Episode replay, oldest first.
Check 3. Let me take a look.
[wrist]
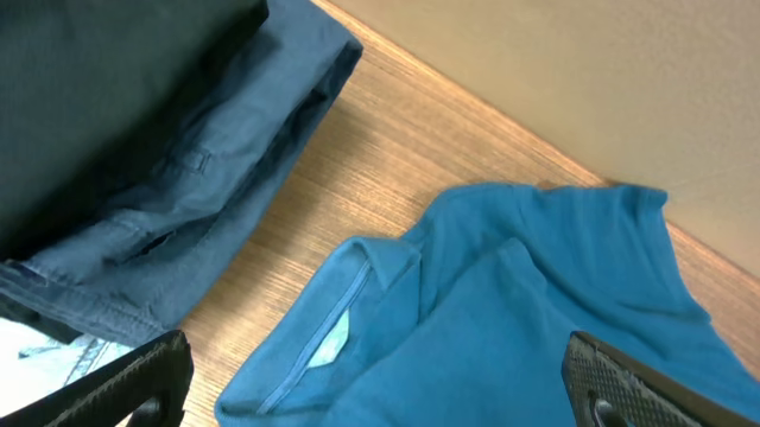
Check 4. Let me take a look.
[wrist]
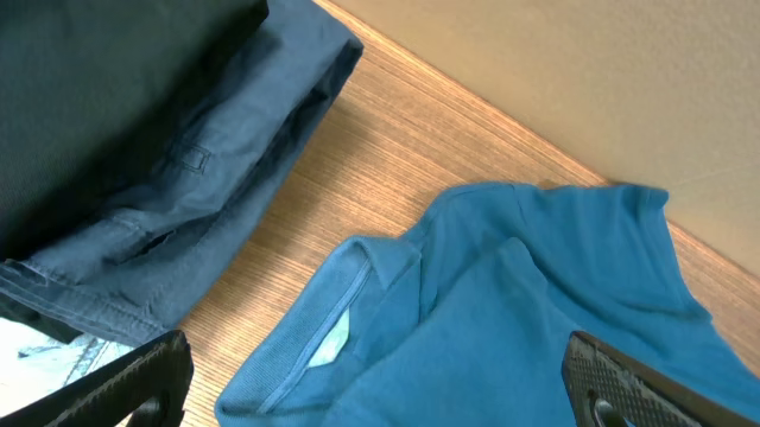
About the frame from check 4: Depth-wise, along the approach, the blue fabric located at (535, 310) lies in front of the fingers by 20 centimetres.
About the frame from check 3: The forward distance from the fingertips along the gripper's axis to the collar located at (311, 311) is 15 centimetres.
